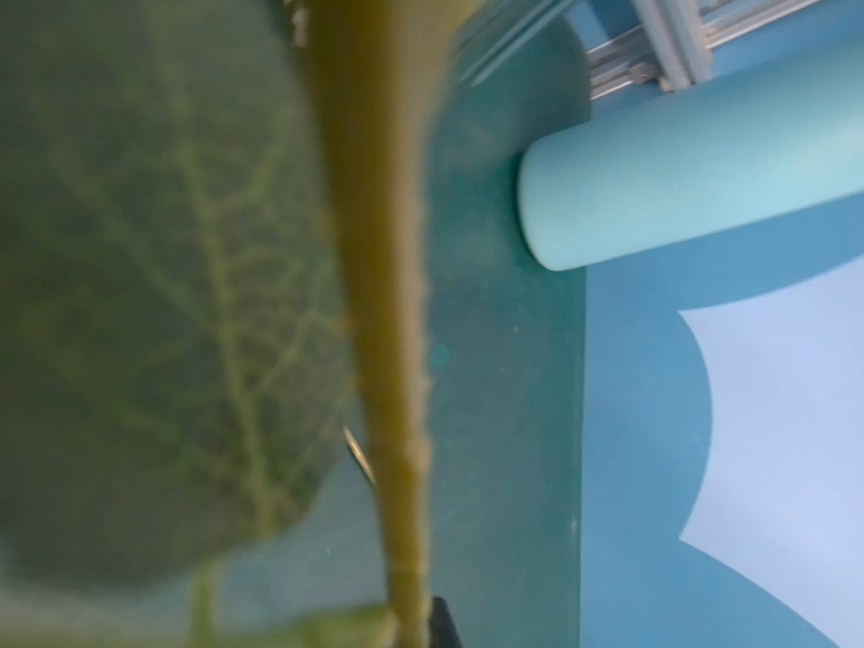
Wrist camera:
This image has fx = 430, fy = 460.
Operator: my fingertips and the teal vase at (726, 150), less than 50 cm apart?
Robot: Yes
